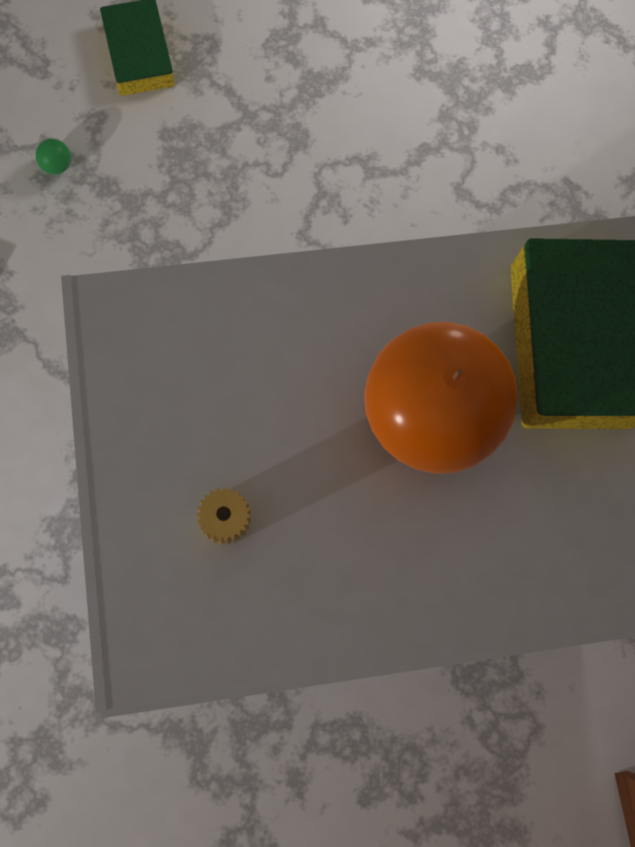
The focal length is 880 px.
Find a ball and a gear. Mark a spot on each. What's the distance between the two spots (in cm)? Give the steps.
Ball: at (53, 156), depth ≈ 99.5 cm
Gear: at (220, 506), depth ≈ 47.2 cm
Gap across the image ≈ 42.7 cm
Depth gap = 99.5 - 47.2 = 52.3 cm
Distance = √(gap across the image² + depth gap²) = √(42.7² + 52.3²) = 67.5 cm
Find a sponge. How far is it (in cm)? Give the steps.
Position in the image: (137, 46)
Opposite edges: (110, 52), (165, 40)
Span in pixels = √((165 - 110)² + (52 - 40)²) = 56 px
Real span ≈ 6.7 cm
Depth = focal length × real span / span in pixels = 880 × 6.7 / 56 = 105.3 cm
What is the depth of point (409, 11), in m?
1.115
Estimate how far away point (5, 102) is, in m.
1.049
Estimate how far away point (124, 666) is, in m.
0.471
